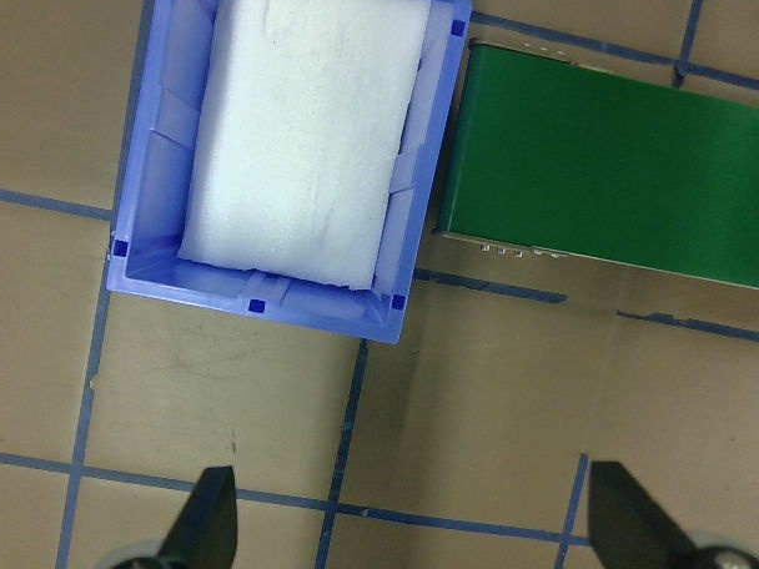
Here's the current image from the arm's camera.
How far the fingers are from the green conveyor belt? Around 38.1 cm
